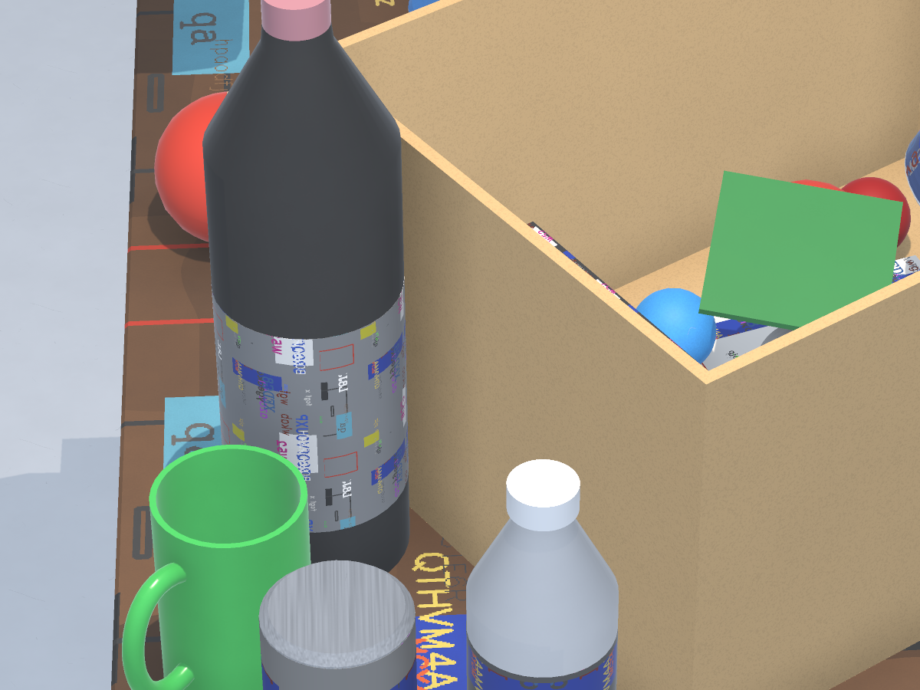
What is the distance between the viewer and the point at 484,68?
170.9cm

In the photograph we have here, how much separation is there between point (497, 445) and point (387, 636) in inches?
6.82

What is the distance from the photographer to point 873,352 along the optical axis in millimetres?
1507

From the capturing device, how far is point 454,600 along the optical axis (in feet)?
5.484

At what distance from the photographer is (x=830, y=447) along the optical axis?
152.4cm

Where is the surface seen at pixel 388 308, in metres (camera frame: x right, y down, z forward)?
(-0.032, -0.016, 1.594)

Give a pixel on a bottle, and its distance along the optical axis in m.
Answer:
(542, 593), 1.446 m

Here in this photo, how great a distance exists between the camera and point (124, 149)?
11.120 ft

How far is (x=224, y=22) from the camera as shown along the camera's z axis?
2062mm

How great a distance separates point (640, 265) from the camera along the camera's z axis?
1.857 metres

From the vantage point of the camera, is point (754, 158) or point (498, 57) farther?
point (754, 158)

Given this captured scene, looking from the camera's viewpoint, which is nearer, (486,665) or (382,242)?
(486,665)

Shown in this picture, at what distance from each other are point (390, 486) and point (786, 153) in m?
0.349

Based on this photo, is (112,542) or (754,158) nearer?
(754,158)

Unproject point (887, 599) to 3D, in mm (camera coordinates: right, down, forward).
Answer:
(195, 116, 1612)

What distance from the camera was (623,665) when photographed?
1.601 m

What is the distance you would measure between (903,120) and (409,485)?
390 millimetres

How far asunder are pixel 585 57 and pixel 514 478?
366 mm
